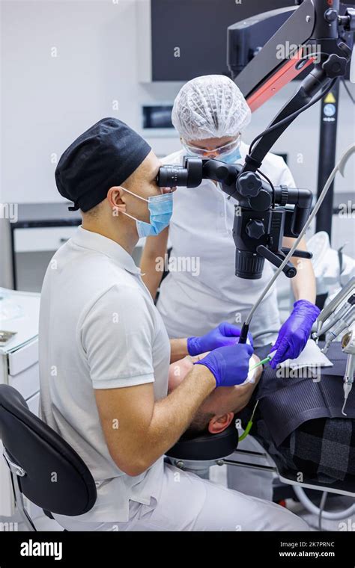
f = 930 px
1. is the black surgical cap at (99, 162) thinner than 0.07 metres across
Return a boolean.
false
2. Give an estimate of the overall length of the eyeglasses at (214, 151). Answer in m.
0.15
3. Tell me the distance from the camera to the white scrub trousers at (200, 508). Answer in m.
2.34
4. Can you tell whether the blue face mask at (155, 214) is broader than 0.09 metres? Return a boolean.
true
